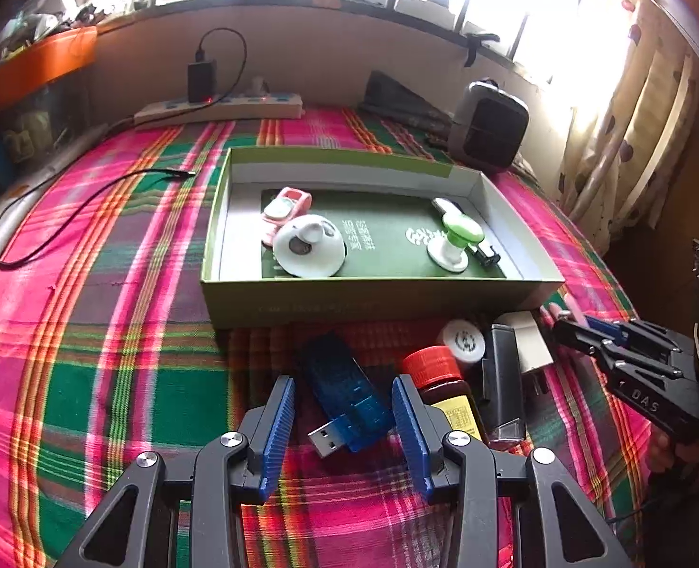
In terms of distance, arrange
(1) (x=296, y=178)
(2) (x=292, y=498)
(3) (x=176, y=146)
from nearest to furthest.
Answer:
1. (2) (x=292, y=498)
2. (1) (x=296, y=178)
3. (3) (x=176, y=146)

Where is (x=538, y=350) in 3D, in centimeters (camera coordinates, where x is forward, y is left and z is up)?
(15.0, -11.7, -3.9)

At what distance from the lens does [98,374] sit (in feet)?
0.337

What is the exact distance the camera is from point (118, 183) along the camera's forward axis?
207mm

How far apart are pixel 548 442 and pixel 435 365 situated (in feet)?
0.340

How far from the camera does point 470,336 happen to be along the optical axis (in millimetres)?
146

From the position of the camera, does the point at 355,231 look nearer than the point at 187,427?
No

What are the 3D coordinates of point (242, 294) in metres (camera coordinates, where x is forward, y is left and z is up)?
(0.121, 0.046, -0.004)

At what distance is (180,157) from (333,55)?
335 millimetres

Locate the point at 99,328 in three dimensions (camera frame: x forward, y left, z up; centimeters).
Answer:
(11.9, 14.1, -2.2)

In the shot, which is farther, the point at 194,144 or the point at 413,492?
the point at 194,144

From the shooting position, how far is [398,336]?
158mm

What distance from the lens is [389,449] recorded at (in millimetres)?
116

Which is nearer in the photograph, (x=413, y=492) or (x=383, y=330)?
(x=413, y=492)

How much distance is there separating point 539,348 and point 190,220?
0.252 m

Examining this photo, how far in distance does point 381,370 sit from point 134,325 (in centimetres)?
13.5

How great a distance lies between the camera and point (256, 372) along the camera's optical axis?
0.128 meters

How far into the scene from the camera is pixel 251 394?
120 millimetres

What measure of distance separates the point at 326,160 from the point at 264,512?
242mm

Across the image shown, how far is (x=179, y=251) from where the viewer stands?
16.7cm

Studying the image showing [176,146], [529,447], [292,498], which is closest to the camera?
[292,498]

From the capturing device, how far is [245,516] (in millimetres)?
83

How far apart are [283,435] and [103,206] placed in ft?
0.818
